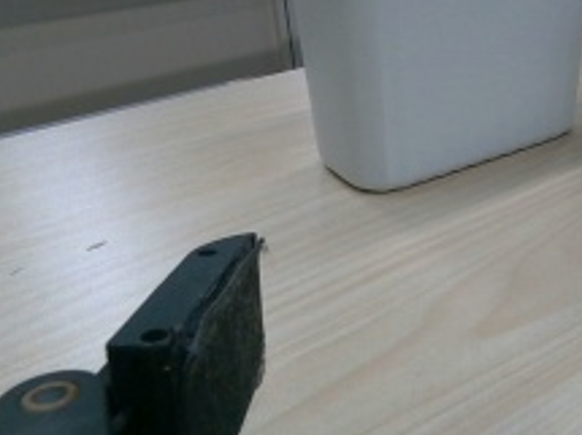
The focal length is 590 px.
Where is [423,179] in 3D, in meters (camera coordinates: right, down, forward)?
(0.065, -0.018, 0.281)

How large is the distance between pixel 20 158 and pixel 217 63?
4.078 ft

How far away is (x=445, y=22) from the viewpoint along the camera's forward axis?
9.74 inches

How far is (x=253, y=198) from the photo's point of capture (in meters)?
0.300

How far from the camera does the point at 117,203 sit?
315 millimetres

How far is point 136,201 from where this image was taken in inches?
12.45

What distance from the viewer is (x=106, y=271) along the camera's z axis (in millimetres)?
259

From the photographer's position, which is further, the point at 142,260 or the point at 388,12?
the point at 142,260

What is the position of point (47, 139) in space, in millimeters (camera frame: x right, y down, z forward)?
(-157, -51, 419)

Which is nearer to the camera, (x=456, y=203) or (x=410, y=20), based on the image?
(x=410, y=20)

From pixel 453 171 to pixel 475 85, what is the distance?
4.6cm

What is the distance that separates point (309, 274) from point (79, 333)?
3.34 inches

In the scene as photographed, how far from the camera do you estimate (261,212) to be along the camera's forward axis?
0.285 metres

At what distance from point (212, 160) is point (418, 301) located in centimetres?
17.7

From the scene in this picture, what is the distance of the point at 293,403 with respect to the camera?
176mm

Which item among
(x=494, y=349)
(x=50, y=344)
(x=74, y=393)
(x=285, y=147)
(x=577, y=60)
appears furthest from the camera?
(x=285, y=147)

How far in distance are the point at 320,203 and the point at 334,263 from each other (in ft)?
0.172

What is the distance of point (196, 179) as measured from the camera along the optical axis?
329 mm

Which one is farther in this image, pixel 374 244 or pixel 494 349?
pixel 374 244

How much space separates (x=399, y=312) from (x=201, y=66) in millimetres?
1450

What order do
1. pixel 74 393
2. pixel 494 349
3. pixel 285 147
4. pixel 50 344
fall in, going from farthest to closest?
pixel 285 147, pixel 50 344, pixel 494 349, pixel 74 393

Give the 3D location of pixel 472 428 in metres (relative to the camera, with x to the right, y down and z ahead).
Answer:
(0.050, 0.059, 0.156)

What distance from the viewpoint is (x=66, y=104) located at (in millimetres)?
1465
